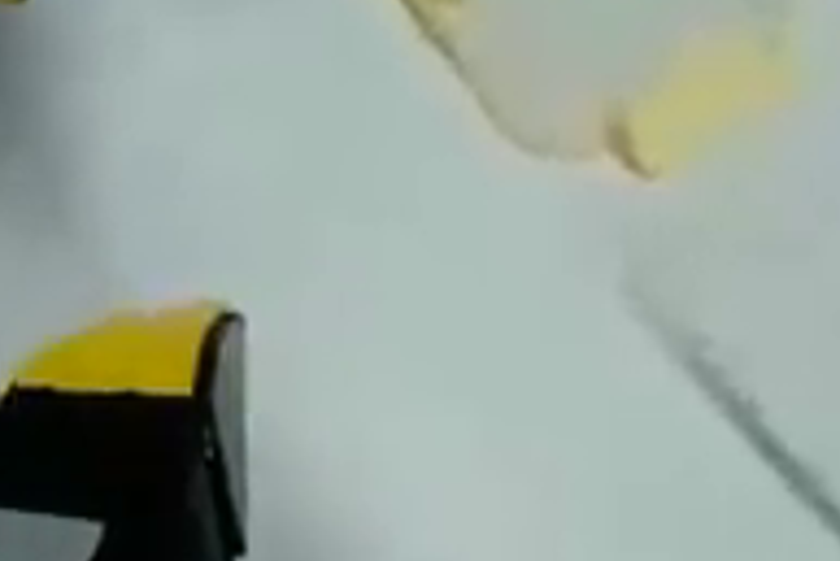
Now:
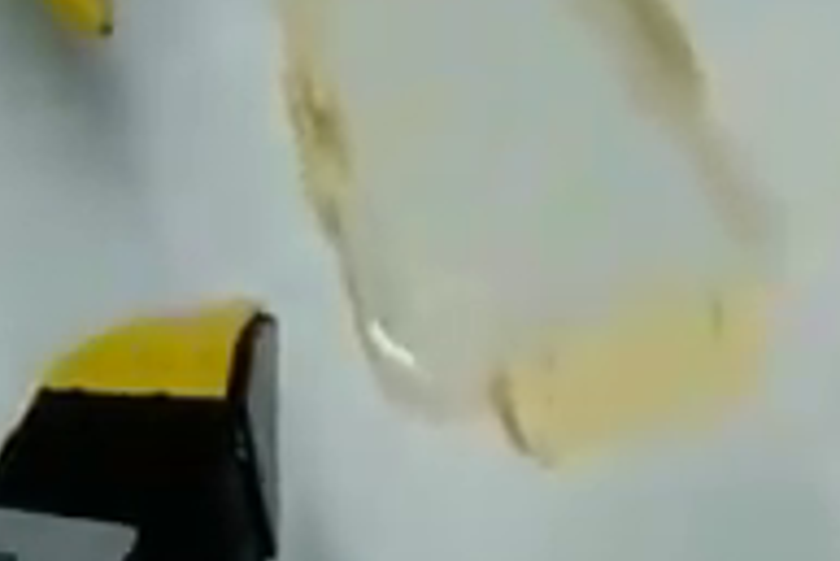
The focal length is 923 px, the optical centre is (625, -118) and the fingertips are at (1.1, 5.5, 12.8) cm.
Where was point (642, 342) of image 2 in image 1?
[707, 86]
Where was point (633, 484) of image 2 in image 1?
[724, 179]
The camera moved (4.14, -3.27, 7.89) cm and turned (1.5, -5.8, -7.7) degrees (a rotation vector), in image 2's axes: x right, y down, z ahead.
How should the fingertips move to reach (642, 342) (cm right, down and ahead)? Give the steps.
Match in image 1: (707, 86)
Lens distortion: too large to triangulate
Estimated depth ≈ 19.9 cm
Right of the camera ≈ 0.4 cm
Down from the camera ≈ 10.9 cm
Offset = (right, down, depth) − fingertips = (0.4, 10.9, 19.9) − (1.1, 5.5, 12.8) = (-0.7, 5.4, 7.1) cm
Is that point where the fingertips would close? no
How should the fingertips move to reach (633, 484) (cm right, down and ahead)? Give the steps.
Match in image 1: (724, 179)
Lens distortion: too large to triangulate
Estimated depth ≈ 16.7 cm
Right of the camera ≈ 0.2 cm
Down from the camera ≈ 12.9 cm
Offset = (right, down, depth) − fingertips = (0.2, 12.9, 16.7) − (1.1, 5.5, 12.8) = (-0.9, 7.4, 3.9) cm
Is that point where the fingertips would close? no
